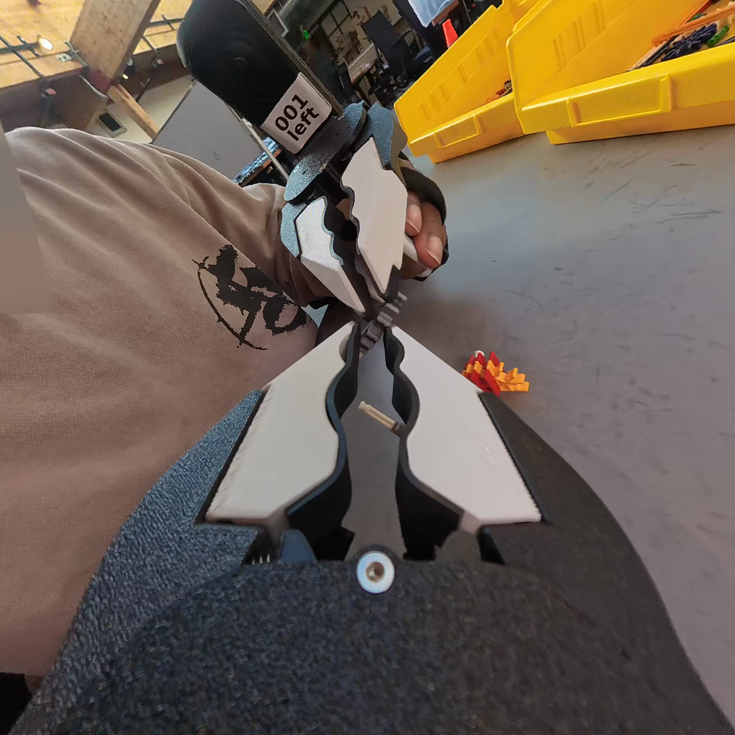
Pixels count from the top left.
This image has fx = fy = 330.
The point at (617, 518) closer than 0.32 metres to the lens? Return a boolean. True
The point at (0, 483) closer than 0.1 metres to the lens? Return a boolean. False
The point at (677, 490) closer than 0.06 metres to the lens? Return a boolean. False
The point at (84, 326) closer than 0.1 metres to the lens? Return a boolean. False
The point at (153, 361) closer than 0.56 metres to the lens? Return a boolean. True
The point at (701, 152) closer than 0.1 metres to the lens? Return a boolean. False
